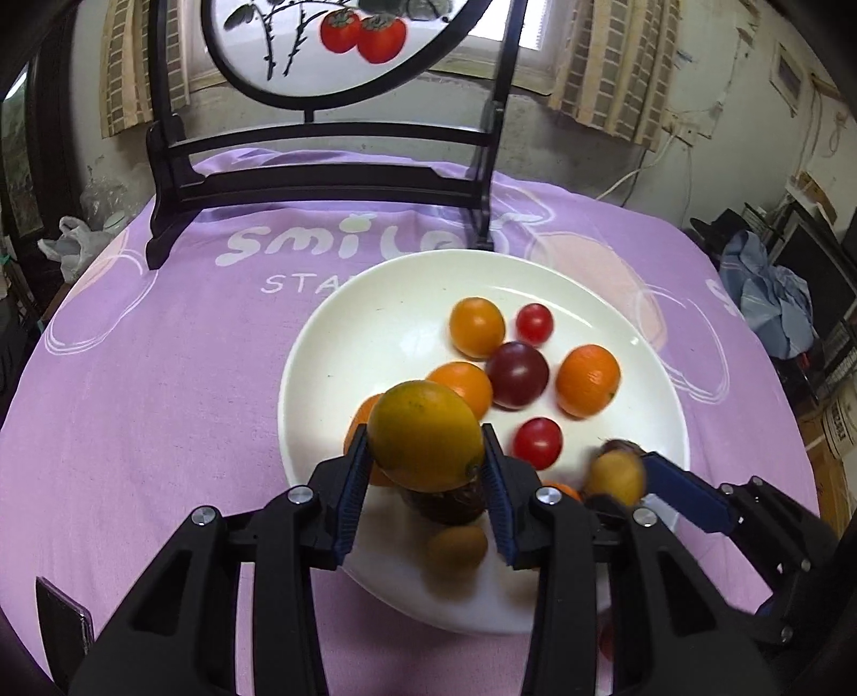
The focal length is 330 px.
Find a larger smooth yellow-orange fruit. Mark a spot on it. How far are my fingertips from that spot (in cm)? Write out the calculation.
Where the fingertips would meet: at (423, 438), depth ≈ 13.1 cm
Larger smooth yellow-orange fruit: at (423, 431), depth ≈ 9.5 cm
Forward = object depth - fingertip depth = 9.5 - 13.1 = -3.6 cm
Right of the fingertips ≈ 0.0 cm
Down from the fingertips ≈ -1.2 cm
Total distance = sqrt(forward^2 + right^2 + down^2) = sqrt((-3.6)^2 + 0.0^2 + (-1.2)^2) = 3.8 cm
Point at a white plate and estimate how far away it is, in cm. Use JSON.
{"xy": [379, 332], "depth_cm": 21.8}
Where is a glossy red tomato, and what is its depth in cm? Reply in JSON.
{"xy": [536, 443], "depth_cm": 16.0}
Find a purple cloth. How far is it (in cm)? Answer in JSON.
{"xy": [144, 411], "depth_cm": 16.2}
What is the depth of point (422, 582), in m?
0.121
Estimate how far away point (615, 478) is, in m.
0.109
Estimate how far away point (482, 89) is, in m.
0.664
